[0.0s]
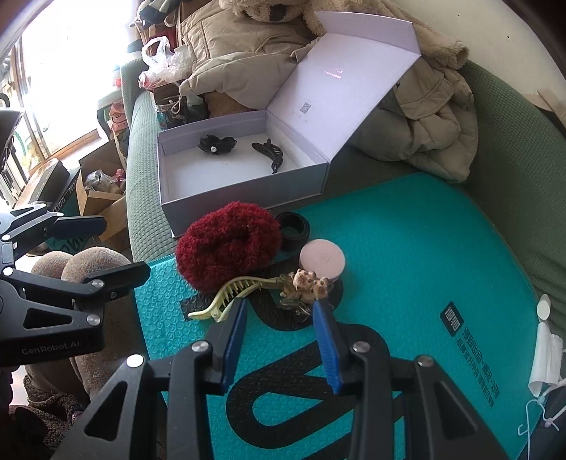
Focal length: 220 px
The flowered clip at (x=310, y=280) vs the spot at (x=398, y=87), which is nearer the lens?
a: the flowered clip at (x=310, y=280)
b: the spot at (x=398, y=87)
a
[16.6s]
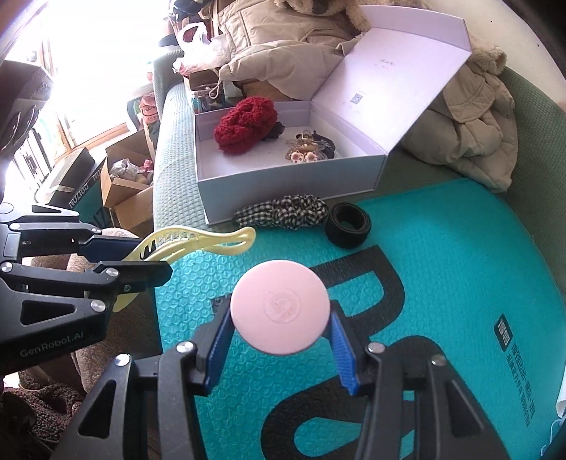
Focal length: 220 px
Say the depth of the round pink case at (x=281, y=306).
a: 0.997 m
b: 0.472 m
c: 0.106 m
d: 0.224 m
c
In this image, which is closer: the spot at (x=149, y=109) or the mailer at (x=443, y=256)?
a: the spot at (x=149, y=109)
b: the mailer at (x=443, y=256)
b
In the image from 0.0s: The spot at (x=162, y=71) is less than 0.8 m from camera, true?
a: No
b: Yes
b
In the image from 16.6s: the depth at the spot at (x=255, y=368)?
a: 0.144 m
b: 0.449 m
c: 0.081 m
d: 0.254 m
a
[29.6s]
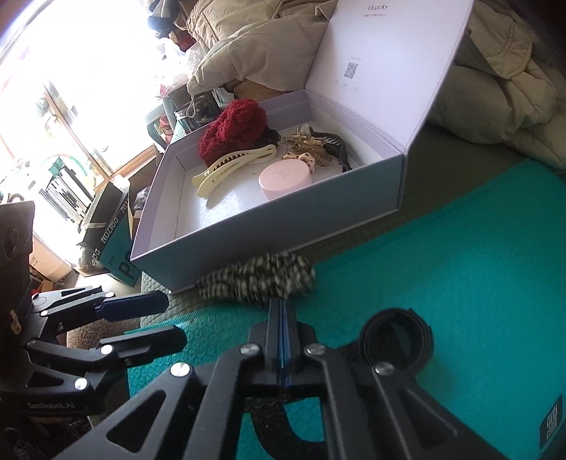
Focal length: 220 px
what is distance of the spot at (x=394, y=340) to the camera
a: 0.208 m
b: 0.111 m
b
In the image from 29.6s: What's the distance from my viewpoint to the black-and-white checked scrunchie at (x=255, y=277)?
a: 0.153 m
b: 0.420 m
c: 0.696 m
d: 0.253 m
a
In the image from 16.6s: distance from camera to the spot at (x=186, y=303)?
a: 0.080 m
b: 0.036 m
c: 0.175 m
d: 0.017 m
c
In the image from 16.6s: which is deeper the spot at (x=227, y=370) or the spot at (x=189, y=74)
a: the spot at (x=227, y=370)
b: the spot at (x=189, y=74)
b
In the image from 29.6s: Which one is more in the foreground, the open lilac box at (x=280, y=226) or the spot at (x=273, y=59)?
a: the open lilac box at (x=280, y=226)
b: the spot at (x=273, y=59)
a
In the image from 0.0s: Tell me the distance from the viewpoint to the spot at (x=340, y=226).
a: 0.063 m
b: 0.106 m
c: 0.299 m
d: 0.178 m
c
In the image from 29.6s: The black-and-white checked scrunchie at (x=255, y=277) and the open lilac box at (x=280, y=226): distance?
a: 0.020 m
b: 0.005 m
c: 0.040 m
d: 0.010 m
c
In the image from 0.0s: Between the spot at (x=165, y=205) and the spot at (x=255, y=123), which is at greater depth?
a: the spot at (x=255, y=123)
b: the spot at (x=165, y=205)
a
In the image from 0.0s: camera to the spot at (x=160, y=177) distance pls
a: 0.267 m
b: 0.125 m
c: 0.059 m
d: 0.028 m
a
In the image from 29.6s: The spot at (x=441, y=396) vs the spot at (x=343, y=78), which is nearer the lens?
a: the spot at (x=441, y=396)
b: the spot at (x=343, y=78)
a
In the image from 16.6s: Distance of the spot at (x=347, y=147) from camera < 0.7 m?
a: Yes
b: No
a
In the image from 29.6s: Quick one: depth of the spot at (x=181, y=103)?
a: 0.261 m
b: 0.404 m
b
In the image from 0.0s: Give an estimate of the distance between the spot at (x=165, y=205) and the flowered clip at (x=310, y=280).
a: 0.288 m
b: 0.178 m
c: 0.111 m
b
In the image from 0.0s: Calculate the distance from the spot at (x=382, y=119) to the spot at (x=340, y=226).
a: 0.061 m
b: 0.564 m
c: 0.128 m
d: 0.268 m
d
